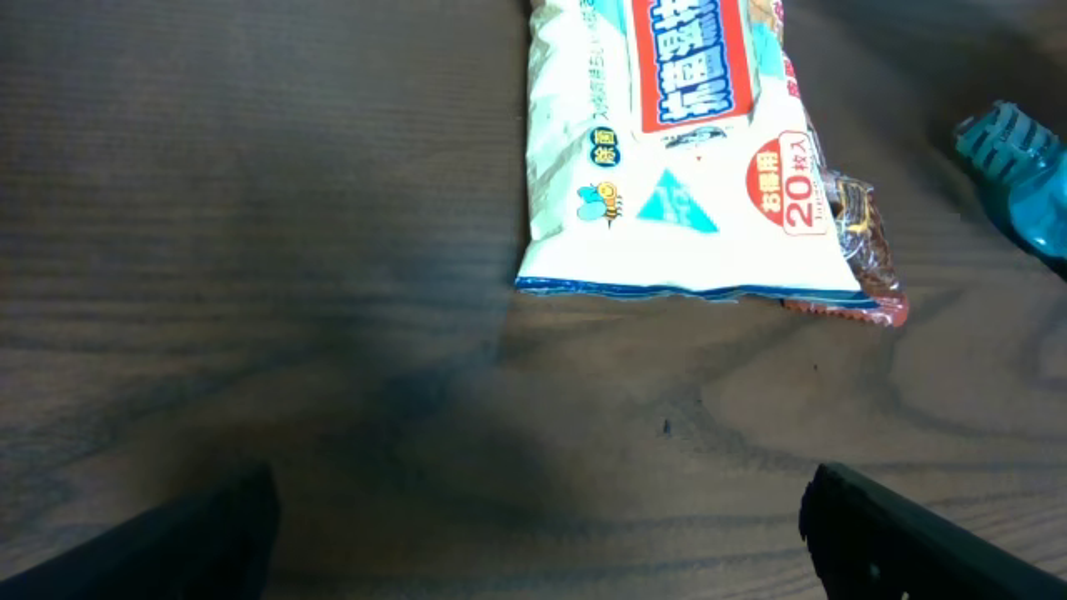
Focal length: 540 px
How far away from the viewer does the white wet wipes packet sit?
0.200 meters
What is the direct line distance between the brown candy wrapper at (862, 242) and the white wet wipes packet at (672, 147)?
0.094 meters
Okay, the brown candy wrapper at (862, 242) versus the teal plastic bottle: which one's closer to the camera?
the brown candy wrapper
